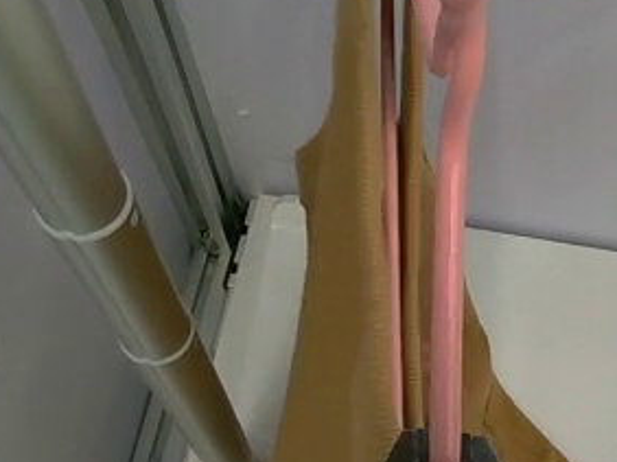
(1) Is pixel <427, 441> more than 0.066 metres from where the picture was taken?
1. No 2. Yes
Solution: 2
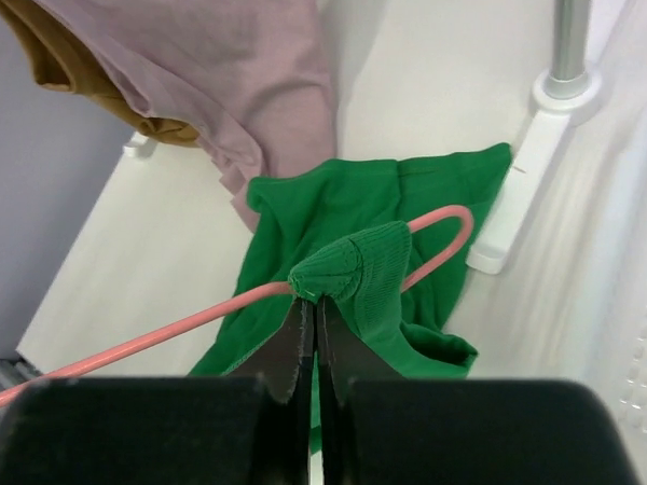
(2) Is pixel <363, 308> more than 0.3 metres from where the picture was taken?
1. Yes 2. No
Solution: 2
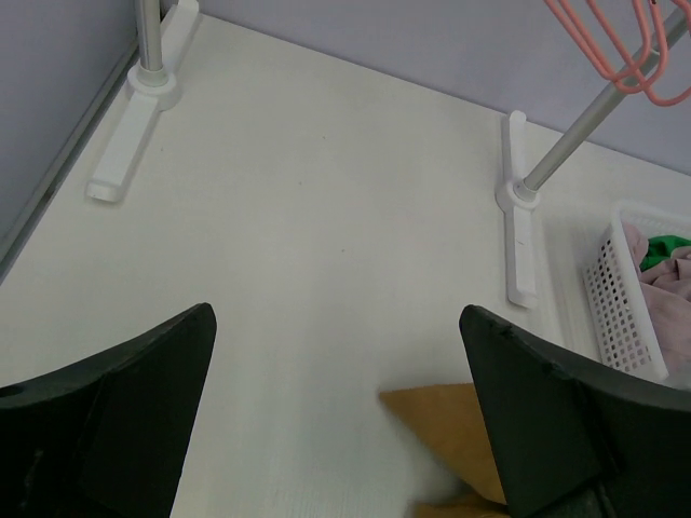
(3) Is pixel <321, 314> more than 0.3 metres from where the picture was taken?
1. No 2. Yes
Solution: 2
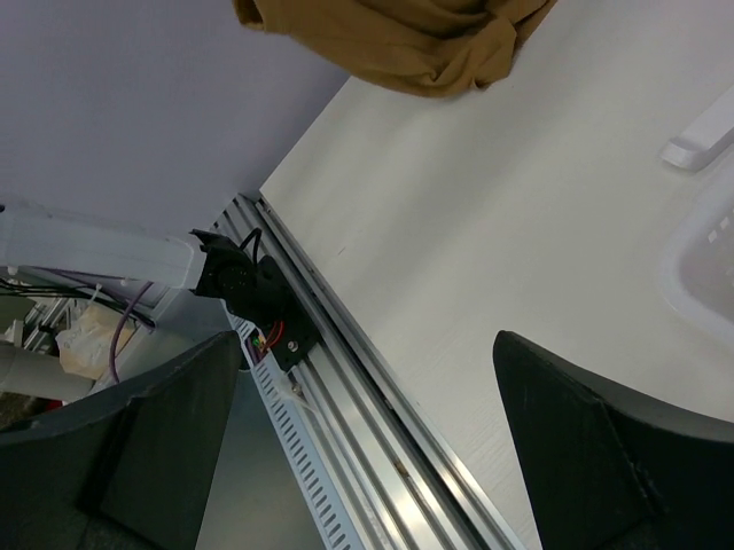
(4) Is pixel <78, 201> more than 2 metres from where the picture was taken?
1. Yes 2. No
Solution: 2
